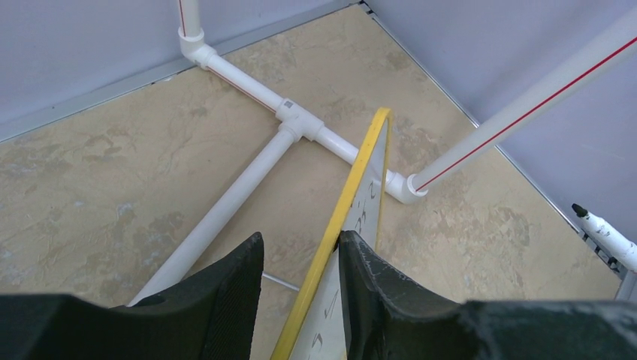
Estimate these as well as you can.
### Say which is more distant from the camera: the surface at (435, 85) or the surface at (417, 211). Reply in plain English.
That's the surface at (435, 85).

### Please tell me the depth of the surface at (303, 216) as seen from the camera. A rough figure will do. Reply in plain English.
Around 432 millimetres.

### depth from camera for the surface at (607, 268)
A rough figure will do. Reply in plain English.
553 millimetres, roughly.

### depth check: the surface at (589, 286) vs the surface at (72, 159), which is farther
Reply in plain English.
The surface at (589, 286), I'd say.

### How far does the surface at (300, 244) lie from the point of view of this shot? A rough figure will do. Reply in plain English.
Estimated at 415 millimetres.

